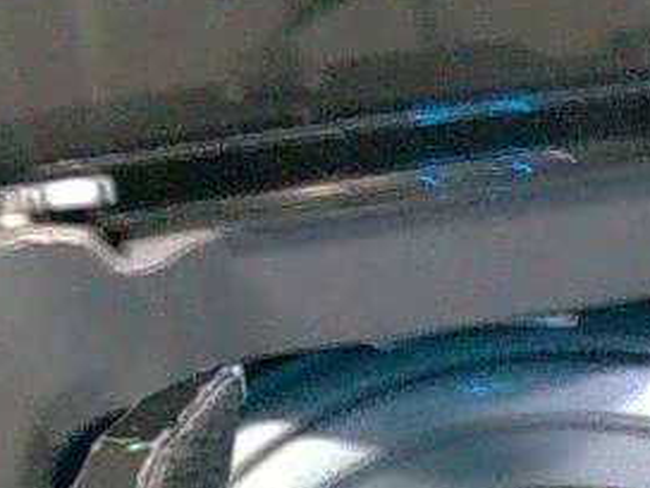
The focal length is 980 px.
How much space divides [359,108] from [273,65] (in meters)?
0.046

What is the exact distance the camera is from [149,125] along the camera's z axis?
44.1 centimetres

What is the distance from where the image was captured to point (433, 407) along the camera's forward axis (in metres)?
0.491

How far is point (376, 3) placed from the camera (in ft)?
1.403

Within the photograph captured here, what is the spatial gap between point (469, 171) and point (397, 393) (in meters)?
0.140

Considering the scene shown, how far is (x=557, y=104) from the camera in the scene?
0.409 m

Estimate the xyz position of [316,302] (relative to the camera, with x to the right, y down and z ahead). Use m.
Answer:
(-0.003, 0.025, 0.407)

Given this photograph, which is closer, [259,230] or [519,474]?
[259,230]

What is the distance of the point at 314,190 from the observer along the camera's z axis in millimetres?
407

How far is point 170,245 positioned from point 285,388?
11.3 cm

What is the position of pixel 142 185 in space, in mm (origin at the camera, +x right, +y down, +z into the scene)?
(-76, -24, 416)

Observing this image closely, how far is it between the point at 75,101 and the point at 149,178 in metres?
0.051

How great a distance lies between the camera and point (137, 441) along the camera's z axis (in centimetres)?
9.0

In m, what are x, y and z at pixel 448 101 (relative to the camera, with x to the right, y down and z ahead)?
(0.058, -0.067, 0.460)

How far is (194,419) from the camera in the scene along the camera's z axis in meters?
0.094

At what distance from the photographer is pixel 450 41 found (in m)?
0.442

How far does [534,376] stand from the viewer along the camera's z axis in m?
0.494

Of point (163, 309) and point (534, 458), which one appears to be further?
point (534, 458)

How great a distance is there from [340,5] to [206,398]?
34.8 centimetres

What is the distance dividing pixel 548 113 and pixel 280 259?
12.9cm

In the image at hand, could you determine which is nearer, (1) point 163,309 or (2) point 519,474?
(1) point 163,309
